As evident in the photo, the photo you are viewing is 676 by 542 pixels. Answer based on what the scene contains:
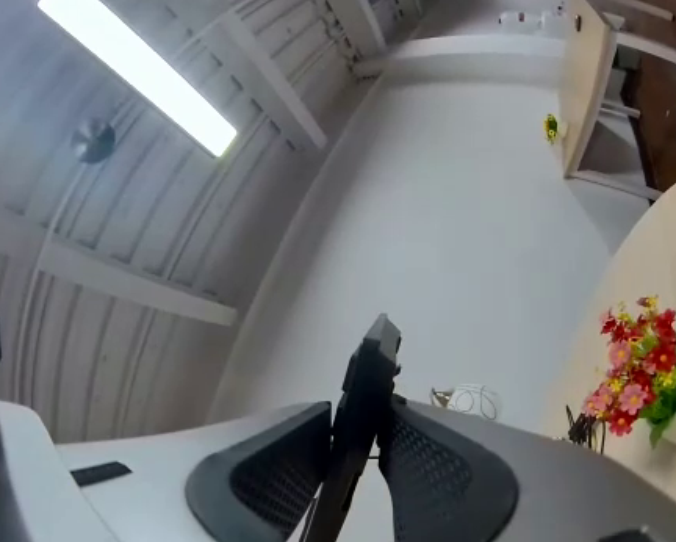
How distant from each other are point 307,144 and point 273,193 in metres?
0.542

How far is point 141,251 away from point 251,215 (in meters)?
0.918

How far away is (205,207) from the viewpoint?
166.1 cm

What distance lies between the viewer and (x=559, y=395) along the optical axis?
2.643 ft

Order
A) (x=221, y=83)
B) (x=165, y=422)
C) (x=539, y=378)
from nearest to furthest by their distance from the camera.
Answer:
1. (x=539, y=378)
2. (x=221, y=83)
3. (x=165, y=422)

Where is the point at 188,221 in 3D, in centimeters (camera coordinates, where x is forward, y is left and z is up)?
(158.7, 110.3, 36.2)

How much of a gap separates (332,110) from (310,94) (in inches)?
12.43

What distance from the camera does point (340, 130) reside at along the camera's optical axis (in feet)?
6.838

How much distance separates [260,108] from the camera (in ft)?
5.669

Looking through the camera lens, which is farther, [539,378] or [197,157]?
[197,157]

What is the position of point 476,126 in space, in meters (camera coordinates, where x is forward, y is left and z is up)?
(1.554, -1.101, 1.189)

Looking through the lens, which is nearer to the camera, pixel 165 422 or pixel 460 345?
pixel 460 345

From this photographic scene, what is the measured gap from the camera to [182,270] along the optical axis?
5.361ft

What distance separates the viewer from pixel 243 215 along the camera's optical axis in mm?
1938

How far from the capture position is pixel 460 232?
133.5 centimetres

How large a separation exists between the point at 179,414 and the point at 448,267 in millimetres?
2553

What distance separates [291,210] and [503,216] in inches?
61.68

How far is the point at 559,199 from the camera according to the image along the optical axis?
111.0cm

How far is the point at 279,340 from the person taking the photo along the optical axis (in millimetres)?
1623

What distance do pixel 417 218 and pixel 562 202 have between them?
0.981 m

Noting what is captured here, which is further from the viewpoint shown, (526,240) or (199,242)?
(199,242)

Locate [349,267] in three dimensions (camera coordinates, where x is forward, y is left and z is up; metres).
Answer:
(1.587, -0.078, 0.026)

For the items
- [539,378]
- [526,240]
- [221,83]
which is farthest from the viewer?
[221,83]
